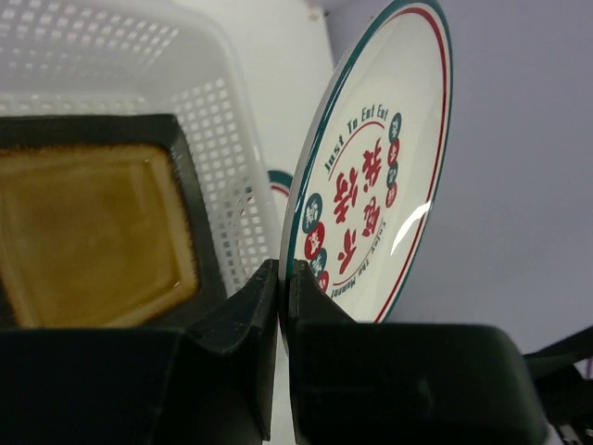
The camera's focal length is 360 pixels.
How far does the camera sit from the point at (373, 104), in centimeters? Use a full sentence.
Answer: The estimated depth of the point at (373, 104) from the camera is 17.5cm.
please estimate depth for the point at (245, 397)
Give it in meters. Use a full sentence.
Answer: The point at (245, 397) has a depth from the camera of 0.066m.
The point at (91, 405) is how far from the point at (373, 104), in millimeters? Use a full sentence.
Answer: The direct distance between the point at (373, 104) and the point at (91, 405) works out to 171mm.
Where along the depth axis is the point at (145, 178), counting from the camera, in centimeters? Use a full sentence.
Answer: The point at (145, 178) sits 32.4cm from the camera.
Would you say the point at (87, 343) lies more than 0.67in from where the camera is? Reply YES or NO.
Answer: YES.
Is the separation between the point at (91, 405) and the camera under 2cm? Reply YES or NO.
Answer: NO.
